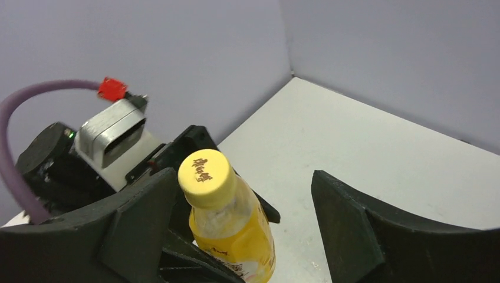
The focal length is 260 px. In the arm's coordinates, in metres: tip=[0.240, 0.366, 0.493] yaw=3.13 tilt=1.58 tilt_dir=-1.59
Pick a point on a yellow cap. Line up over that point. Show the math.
Yellow cap: pixel (205, 175)
Spot straight below the gripper: (263, 210)
Offset right in the image ≈ -0.019 m
Offset up in the image ≈ -0.005 m (measured parallel to the ground, though from here the point appears above the landing spot)
Image right, in the arm's axes = (cos(yaw), sin(yaw)) = (cos(3.13), sin(3.13)) = (-1.000, 0.012)
Image up, in the arm's axes = (-sin(yaw), cos(yaw)) = (-0.012, -1.000)
Move = offset right * image right + offset up * image up = -0.019 * (-1.000, 0.012) + (-0.005) * (-0.012, -1.000) = (0.019, 0.005) m
New position = tip + move = (0.240, 0.366) + (0.019, 0.005) = (0.259, 0.371) m
Distance to move = sqrt(0.019^2 + 0.005^2) = 0.01965 m
Lined up before the move (within 0.02 m)? 0.01965 < 0.02, so yes
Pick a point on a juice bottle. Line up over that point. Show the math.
Juice bottle: pixel (228, 220)
Spot straight below the gripper: (263, 210)
Offset right in the image ≈ -0.019 m
Offset up in the image ≈ -0.015 m
Image right, in the arm's axes = (cos(yaw), sin(yaw)) = (cos(3.13), sin(3.13)) = (-1.000, 0.012)
Image up, in the arm's axes = (-sin(yaw), cos(yaw)) = (-0.012, -1.000)
Move = offset right * image right + offset up * image up = -0.019 * (-1.000, 0.012) + (-0.015) * (-0.012, -1.000) = (0.019, 0.015) m
New position = tip + move = (0.240, 0.366) + (0.019, 0.015) = (0.259, 0.381) m
Distance to move = sqrt(0.019^2 + 0.015^2) = 0.024 m
Lined up before the move (within 0.02 m)? 0.024 >= 0.02, so no
